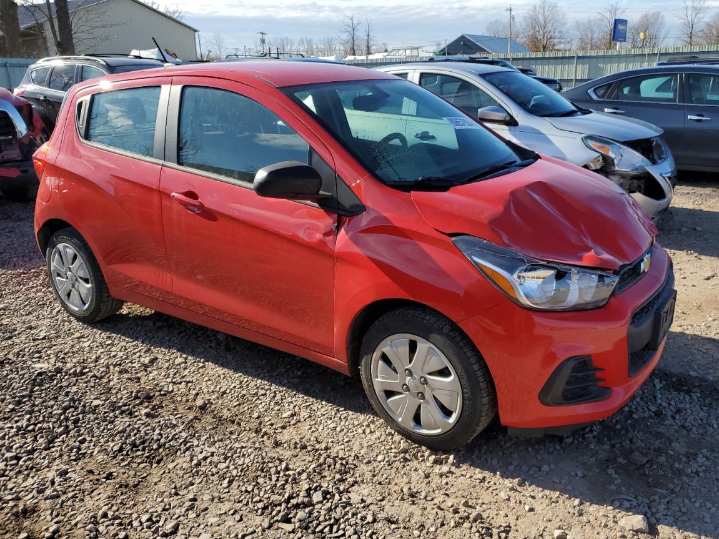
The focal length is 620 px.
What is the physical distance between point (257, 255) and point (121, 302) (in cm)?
174

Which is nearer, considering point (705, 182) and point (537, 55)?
point (705, 182)

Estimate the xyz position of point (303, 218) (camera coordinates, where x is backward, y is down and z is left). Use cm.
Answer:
(-310, -26, 28)

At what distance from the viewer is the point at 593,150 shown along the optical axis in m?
6.22

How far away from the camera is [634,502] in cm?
268

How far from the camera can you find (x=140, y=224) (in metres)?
3.82

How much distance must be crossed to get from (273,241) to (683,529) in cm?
224

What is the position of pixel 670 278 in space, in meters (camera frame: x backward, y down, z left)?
(-3.22, 0.05, -1.62)

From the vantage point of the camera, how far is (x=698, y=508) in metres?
2.63

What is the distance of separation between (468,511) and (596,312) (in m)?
1.01

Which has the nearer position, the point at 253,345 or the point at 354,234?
the point at 354,234

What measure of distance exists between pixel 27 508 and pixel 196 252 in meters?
1.50

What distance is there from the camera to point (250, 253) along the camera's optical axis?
3.32 m

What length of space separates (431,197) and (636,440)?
5.22ft

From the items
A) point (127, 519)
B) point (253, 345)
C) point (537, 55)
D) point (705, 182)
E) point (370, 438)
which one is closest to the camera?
point (127, 519)

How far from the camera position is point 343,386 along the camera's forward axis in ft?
12.1

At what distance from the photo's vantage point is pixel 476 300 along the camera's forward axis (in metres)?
2.63

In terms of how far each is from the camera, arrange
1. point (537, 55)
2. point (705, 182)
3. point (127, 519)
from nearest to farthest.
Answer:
point (127, 519)
point (705, 182)
point (537, 55)

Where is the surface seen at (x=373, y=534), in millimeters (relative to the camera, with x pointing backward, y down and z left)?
(-2542, 1076, -56)

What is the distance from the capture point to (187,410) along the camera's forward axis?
3.49 metres

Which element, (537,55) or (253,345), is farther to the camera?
(537,55)

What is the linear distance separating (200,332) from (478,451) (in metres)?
2.28

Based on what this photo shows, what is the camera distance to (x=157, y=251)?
3803mm
